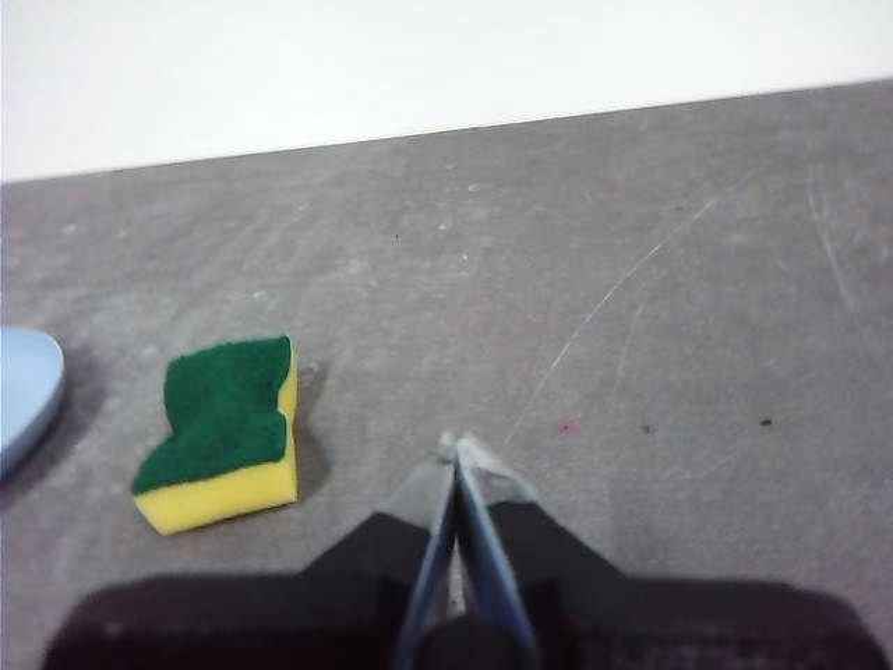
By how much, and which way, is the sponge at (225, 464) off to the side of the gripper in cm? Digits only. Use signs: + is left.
10.1

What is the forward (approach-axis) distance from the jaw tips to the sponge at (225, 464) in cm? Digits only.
12.0

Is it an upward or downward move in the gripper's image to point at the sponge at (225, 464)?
down

